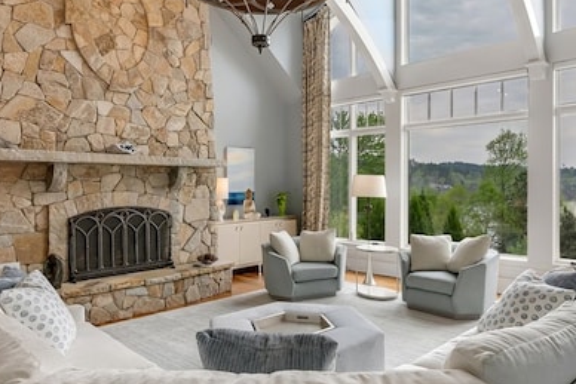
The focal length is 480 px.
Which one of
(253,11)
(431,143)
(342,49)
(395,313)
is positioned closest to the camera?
(253,11)

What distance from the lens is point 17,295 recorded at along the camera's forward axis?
2653 millimetres

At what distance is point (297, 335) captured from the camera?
166 cm

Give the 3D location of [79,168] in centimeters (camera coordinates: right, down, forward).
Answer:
(-213, -25, 510)

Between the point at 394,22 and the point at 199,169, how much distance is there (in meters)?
3.39

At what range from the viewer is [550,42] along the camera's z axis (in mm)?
5126

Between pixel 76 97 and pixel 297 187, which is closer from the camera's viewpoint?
pixel 76 97

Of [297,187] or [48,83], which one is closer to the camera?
[48,83]

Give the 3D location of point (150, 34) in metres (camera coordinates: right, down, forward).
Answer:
(-1.55, -1.80, 5.55)

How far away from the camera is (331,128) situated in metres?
7.48

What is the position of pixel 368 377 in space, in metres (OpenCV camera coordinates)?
(0.22, 0.50, 1.27)

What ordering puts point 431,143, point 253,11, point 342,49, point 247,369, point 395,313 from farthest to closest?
point 342,49 > point 431,143 > point 395,313 > point 253,11 > point 247,369

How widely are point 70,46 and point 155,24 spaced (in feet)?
3.21

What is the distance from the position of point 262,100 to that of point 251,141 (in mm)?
725

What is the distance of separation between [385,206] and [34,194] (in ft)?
14.4

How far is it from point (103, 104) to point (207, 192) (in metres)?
1.58

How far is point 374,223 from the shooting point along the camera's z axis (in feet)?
23.4

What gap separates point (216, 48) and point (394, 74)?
106 inches

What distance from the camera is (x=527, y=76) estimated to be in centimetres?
532

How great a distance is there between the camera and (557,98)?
5.14 metres

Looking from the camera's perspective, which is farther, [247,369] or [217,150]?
[217,150]

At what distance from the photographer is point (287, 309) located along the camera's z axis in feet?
11.9

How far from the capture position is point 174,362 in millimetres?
3723
